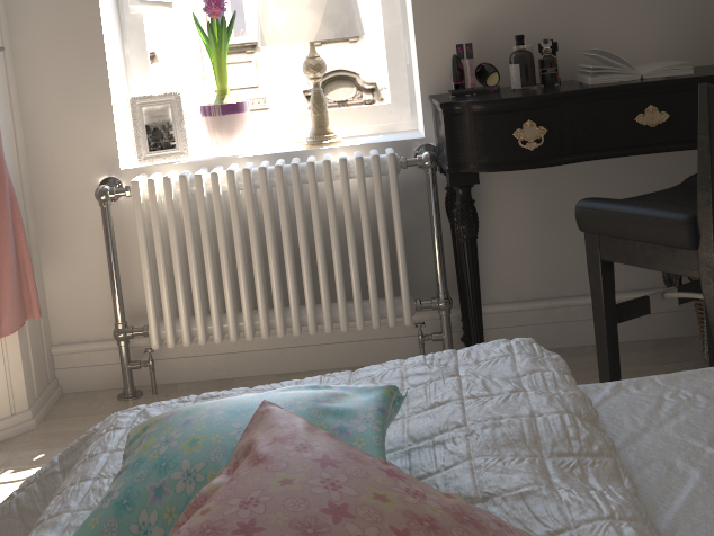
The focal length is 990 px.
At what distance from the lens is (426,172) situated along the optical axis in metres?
2.96

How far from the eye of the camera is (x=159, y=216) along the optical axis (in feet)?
9.59

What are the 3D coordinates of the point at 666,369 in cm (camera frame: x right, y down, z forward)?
(87, 28, 292)

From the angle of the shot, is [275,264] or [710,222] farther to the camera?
[275,264]

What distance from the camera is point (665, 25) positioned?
2973 millimetres

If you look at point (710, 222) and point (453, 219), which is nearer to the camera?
point (710, 222)

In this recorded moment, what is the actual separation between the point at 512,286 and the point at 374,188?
1.86 ft

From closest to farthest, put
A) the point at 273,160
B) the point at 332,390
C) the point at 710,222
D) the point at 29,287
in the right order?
1. the point at 332,390
2. the point at 710,222
3. the point at 29,287
4. the point at 273,160

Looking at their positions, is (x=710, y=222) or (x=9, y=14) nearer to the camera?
(x=710, y=222)

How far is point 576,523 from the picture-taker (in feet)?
3.38

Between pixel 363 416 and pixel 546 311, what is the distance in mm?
2118

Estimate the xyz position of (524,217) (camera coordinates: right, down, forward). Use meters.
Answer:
(0.51, -0.16, 3.10)

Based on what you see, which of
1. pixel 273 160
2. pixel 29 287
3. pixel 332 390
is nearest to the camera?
pixel 332 390

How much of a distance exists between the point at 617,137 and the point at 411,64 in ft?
2.74

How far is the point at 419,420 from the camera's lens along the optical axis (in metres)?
1.32

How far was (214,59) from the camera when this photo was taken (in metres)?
3.05

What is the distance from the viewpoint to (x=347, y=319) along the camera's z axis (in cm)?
300

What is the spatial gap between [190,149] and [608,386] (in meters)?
2.09

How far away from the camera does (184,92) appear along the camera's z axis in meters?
3.24

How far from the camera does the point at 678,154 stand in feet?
10.1

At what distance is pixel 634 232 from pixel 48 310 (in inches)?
72.5

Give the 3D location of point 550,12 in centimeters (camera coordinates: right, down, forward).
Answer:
(58, -77, 296)

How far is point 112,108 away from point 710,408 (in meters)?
2.12
